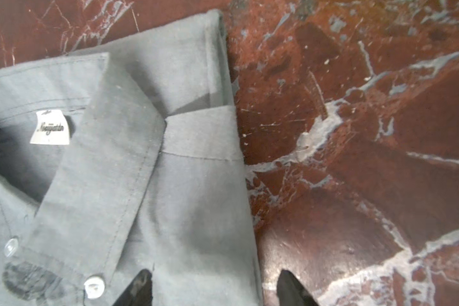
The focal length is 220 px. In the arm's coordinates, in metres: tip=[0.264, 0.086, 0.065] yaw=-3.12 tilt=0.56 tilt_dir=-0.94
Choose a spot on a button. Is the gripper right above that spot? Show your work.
Button: at (95, 283)
Going straight down, the gripper lands at: (226, 253)
Offset right in the image ≈ -0.071 m
Offset up in the image ≈ -0.018 m
Image right, in the arm's axes = (cos(yaw), sin(yaw)) = (cos(-3.12), sin(-3.12)) = (-1.000, -0.022)
Image up, in the arm's axes = (-sin(yaw), cos(yaw)) = (0.022, -1.000)
Move = offset right · image right + offset up · image up = -0.071 · (-1.000, -0.022) + (-0.018) · (0.022, -1.000) = (0.071, 0.020) m
Goal = tip + move = (0.264, 0.086) + (0.071, 0.020) = (0.335, 0.106) m
Distance to move = √(0.071² + 0.020²) = 0.074 m
Lined up (within 0.02 m)? 0.074 ≥ 0.02, so no
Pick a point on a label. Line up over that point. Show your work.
Label: at (52, 133)
Going straight down, the gripper lands at: (226, 253)
Offset right in the image ≈ -0.125 m
Offset up in the image ≈ 0.065 m
Image right, in the arm's axes = (cos(yaw), sin(yaw)) = (cos(-3.12), sin(-3.12)) = (-1.000, -0.022)
Image up, in the arm's axes = (-sin(yaw), cos(yaw)) = (0.022, -1.000)
Move = offset right · image right + offset up · image up = -0.125 · (-1.000, -0.022) + 0.065 · (0.022, -1.000) = (0.126, -0.062) m
Goal = tip + move = (0.264, 0.086) + (0.126, -0.062) = (0.390, 0.024) m
Distance to move = √(0.126² + (-0.062)²) = 0.140 m
Lined up before the move (within 0.02 m)? 0.140 ≥ 0.02, so no
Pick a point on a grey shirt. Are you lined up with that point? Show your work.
Grey shirt: at (122, 201)
Going straight down, the gripper lands at: (226, 253)
Offset right in the image ≈ -0.058 m
Offset up in the image ≈ 0.025 m
Image right, in the arm's axes = (cos(yaw), sin(yaw)) = (cos(-3.12), sin(-3.12)) = (-1.000, -0.022)
Image up, in the arm's axes = (-sin(yaw), cos(yaw)) = (0.022, -1.000)
Move = offset right · image right + offset up · image up = -0.058 · (-1.000, -0.022) + 0.025 · (0.022, -1.000) = (0.059, -0.024) m
Goal = tip + move = (0.264, 0.086) + (0.059, -0.024) = (0.323, 0.062) m
Distance to move = √(0.059² + (-0.024)²) = 0.064 m
Lined up (within 0.02 m)? 0.064 ≥ 0.02, so no
